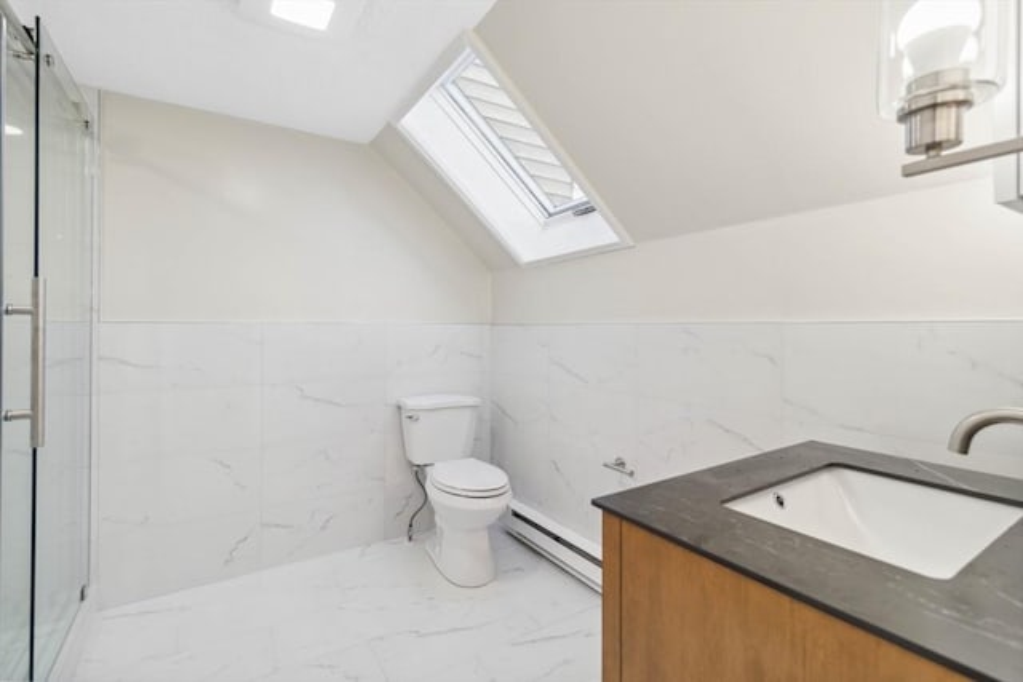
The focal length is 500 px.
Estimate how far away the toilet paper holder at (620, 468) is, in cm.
207.0
